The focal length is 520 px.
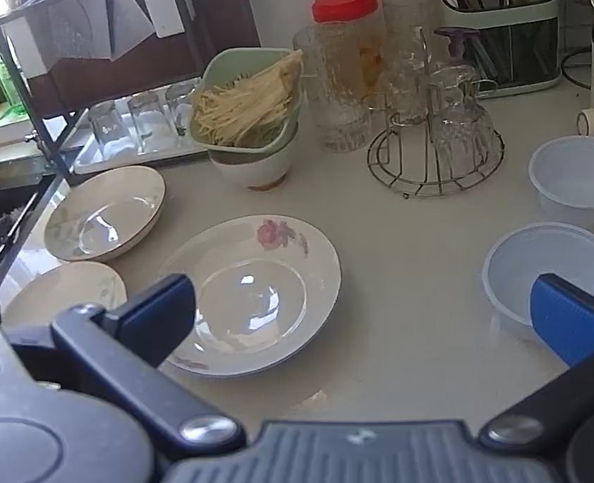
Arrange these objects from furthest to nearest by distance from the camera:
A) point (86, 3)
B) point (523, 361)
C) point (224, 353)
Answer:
1. point (86, 3)
2. point (224, 353)
3. point (523, 361)

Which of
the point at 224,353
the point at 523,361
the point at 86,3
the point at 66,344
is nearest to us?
the point at 66,344

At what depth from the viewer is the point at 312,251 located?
1.715 feet

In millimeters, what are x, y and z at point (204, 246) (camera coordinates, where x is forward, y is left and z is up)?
(560, 101, -7)

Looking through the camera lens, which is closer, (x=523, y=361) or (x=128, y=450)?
(x=128, y=450)

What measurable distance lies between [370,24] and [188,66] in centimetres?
27.0

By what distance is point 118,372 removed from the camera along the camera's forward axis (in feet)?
0.248

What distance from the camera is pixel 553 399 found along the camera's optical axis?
62 mm

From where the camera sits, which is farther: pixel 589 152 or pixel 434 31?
pixel 434 31

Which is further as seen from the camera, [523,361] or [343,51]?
[343,51]

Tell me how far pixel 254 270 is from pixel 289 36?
15.48 inches

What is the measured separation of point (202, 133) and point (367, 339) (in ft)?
1.042

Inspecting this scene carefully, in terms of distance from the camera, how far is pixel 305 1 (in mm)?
704

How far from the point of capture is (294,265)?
0.533m

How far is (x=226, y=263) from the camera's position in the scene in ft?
1.837

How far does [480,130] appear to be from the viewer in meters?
0.504

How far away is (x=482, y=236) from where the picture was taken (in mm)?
505

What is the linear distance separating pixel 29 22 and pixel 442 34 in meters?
0.550

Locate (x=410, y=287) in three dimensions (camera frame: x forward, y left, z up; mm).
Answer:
(487, -107, -45)

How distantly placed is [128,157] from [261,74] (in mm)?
293

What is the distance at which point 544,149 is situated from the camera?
504 mm

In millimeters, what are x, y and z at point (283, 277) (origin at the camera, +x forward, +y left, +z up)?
(528, 14, -36)

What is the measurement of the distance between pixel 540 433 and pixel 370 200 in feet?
1.777
